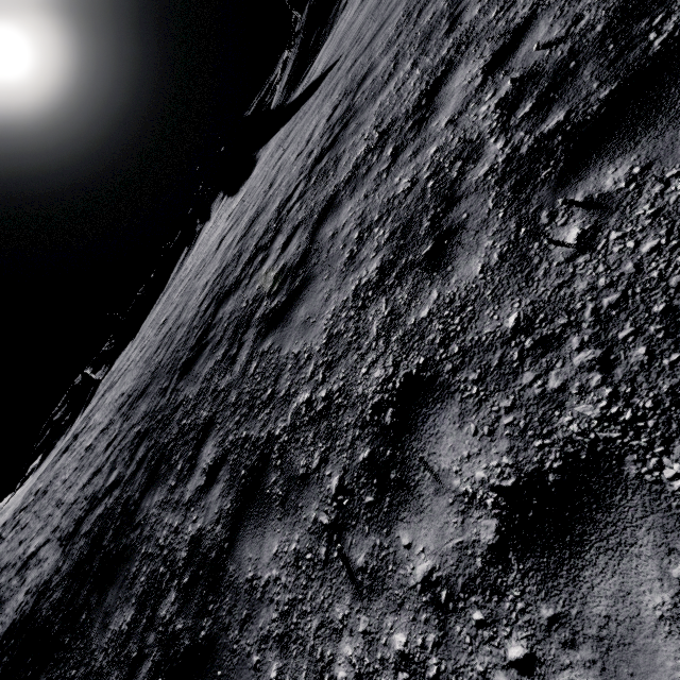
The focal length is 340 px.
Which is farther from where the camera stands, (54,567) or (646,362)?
(54,567)

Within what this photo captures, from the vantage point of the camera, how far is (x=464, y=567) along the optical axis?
5.67 feet

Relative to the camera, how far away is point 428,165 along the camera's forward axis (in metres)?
3.60

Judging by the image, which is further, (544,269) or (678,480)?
(544,269)

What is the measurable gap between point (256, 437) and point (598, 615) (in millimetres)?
3374

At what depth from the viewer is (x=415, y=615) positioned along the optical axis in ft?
5.98

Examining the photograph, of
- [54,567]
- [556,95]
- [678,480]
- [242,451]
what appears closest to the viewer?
[678,480]

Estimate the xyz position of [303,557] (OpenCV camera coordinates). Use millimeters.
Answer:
(-286, 1695, 2652)

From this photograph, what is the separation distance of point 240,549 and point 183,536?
165 cm

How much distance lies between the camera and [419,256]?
10.0ft

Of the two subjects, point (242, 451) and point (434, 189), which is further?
point (242, 451)

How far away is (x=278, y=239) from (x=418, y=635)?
652cm

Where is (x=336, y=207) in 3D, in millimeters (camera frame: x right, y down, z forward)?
(-57, -2030, 5219)

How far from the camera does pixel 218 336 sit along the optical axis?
7344 mm

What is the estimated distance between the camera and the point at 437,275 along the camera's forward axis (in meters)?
2.76

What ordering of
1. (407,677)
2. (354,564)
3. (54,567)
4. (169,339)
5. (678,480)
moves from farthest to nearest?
(169,339) → (54,567) → (354,564) → (407,677) → (678,480)

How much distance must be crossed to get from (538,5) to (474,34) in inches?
37.9

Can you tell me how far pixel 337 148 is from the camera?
6.55m

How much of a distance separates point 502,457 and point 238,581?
2.80 meters

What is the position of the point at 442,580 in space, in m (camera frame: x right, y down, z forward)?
(0.54, 1.26, 1.79)

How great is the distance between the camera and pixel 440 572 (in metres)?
1.81

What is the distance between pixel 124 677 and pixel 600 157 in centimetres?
703

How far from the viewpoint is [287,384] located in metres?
3.97
